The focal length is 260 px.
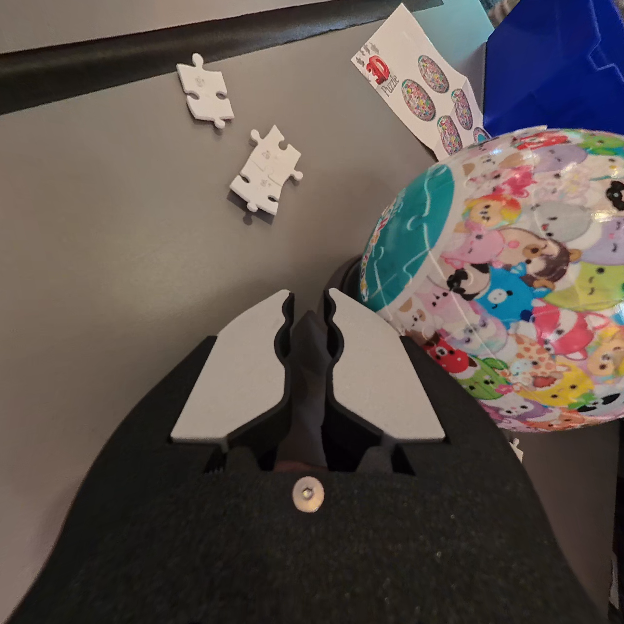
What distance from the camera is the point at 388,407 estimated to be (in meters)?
0.069

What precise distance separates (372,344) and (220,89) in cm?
17.2

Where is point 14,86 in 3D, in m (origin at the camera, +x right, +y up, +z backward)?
(-0.125, 0.094, -0.110)

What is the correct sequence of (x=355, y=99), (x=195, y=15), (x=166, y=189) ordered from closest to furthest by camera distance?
1. (x=166, y=189)
2. (x=195, y=15)
3. (x=355, y=99)

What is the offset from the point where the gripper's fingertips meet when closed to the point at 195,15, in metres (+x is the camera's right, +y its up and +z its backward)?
(-0.069, 0.169, -0.014)

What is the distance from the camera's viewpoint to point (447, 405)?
0.230 ft

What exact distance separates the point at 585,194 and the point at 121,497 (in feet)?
0.445

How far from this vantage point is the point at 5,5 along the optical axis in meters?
0.113

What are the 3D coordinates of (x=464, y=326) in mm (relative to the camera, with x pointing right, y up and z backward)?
(50, -5, -86)

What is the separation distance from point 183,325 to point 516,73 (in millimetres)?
444

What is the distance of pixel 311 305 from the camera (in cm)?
16.0

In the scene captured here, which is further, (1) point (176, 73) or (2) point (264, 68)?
(2) point (264, 68)

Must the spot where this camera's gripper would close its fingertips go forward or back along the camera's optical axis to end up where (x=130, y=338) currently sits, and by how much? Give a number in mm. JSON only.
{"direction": "back", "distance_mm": 30}

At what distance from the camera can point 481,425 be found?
0.065 metres

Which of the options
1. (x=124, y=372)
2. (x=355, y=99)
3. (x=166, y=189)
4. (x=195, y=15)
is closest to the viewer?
(x=124, y=372)

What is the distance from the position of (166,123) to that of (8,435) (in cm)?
15.2

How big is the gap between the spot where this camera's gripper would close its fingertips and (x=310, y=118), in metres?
0.137

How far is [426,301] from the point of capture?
0.093 m

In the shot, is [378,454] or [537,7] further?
[537,7]

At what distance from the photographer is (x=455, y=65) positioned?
315mm

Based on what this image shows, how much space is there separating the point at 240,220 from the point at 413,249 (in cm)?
9.8

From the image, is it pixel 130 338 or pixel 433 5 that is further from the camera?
pixel 433 5

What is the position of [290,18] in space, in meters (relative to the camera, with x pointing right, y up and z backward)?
(-0.016, 0.219, -0.196)

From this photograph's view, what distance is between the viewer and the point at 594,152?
78 millimetres

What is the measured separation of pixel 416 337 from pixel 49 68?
19.7 centimetres

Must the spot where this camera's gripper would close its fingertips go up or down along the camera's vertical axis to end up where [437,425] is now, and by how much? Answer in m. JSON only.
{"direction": "down", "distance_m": 0.038}

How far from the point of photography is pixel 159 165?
13.2 cm
